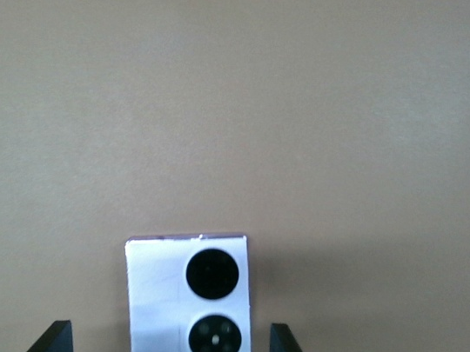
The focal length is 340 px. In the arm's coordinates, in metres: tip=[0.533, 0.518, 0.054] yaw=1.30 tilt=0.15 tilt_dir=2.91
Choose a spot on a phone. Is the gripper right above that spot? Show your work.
Phone: at (188, 304)
Spot straight below the gripper: (178, 308)
Error right in the image ≈ 0.006 m
Error up in the image ≈ 0.003 m
Image right, in the arm's axes = (cos(yaw), sin(yaw)) = (cos(1.30), sin(1.30)) = (0.267, 0.964)
Image up, in the arm's axes = (-sin(yaw), cos(yaw)) = (-0.964, 0.267)
Move = error right * image right + error up * image up = 0.006 * (0.267, 0.964) + 0.003 * (-0.964, 0.267) = (-0.001, 0.007) m
Goal = tip + move = (0.533, 0.518) + (-0.001, 0.007) = (0.532, 0.525) m
Distance to move = sqrt((-0.001)^2 + 0.007^2) = 0.007 m
Lined up (within 0.02 m)? 0.007 < 0.02, so yes
